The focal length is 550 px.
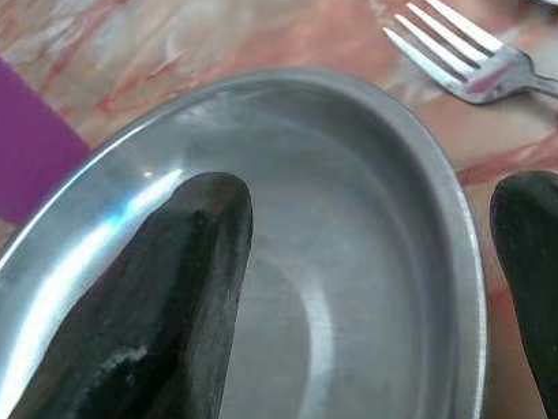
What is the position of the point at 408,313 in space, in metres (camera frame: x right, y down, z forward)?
(0.032, 0.026, 0.134)

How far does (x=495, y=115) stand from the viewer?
0.507 feet

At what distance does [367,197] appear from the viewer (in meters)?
0.161

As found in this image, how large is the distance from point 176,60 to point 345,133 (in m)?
0.171

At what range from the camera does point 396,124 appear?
139 millimetres

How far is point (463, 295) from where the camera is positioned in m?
0.100

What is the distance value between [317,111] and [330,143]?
11 mm

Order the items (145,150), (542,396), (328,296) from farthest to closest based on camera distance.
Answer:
(145,150)
(328,296)
(542,396)

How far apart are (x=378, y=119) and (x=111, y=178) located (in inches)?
4.33

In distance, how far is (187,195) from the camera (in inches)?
3.35

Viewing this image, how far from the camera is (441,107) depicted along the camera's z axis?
0.167 meters

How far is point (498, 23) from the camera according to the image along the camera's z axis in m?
0.174

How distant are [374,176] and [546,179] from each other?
7.1cm

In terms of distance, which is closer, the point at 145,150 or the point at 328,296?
the point at 328,296

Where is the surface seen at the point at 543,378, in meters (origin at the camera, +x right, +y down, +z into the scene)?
(0.041, 0.026, 0.082)

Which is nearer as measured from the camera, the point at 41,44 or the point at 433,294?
the point at 433,294

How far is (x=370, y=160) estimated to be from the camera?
6.21 inches

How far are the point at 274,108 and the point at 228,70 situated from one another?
0.094m

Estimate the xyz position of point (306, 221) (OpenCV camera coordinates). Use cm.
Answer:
(0.9, 0.4, 17.0)

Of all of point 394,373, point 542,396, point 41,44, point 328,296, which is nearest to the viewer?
point 542,396

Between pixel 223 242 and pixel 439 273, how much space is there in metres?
0.062

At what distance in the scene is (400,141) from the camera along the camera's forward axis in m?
0.136

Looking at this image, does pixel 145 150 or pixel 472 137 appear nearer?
pixel 472 137
